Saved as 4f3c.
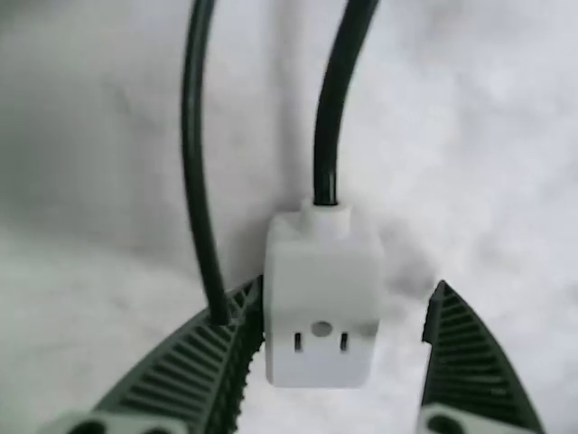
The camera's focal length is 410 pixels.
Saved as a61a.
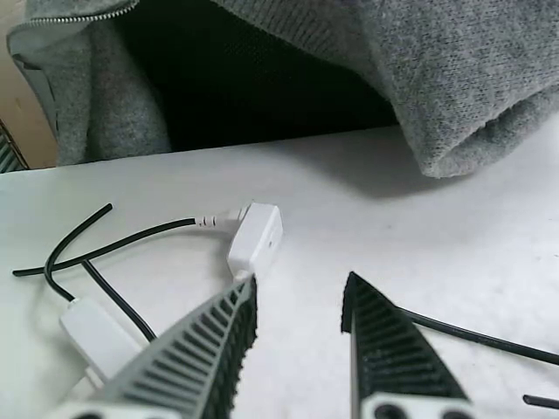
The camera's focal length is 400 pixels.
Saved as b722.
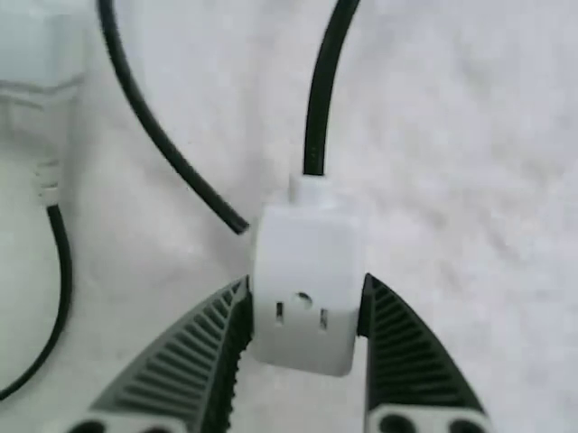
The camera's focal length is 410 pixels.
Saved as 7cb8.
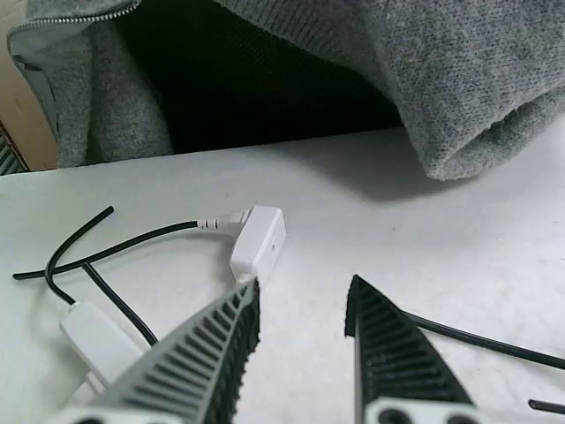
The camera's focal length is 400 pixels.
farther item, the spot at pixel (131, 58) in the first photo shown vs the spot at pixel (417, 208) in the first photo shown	the spot at pixel (417, 208) in the first photo shown
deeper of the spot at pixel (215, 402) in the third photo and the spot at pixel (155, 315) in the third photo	the spot at pixel (155, 315) in the third photo
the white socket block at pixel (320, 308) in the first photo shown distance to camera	10.6 cm
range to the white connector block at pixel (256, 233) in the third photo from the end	23.7 cm
